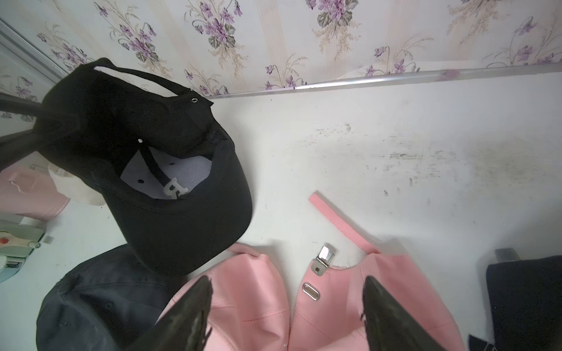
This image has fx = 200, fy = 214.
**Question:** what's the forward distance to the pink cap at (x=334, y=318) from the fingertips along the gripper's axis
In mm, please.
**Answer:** 75 millimeters

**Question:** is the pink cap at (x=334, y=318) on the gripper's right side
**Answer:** yep

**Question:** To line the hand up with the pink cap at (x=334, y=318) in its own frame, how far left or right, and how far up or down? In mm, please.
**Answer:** right by 60 millimeters / down by 158 millimeters

